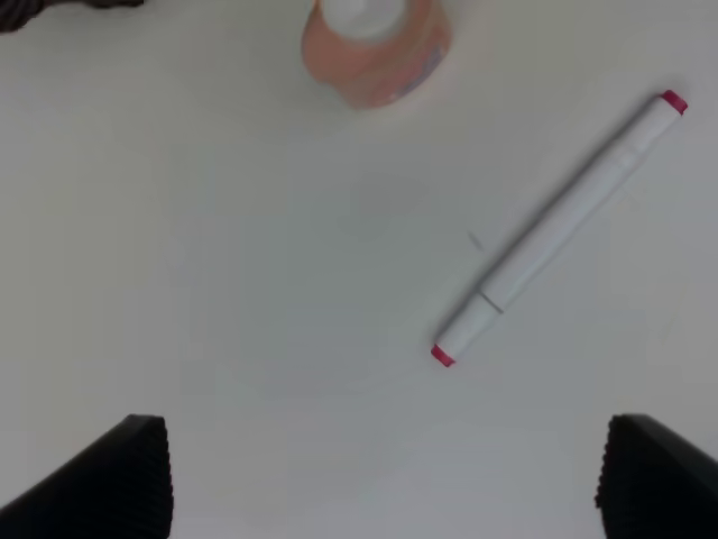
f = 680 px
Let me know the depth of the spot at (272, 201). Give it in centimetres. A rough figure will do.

I'd estimate 33 centimetres.

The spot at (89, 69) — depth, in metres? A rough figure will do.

Approximately 0.34 metres.

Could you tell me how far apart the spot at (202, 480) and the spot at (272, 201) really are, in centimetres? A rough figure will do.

Straight line: 15 centimetres.

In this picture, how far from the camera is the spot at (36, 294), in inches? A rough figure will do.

Roughly 14 inches.

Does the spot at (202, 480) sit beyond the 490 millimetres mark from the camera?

no

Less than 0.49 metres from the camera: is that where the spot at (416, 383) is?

yes

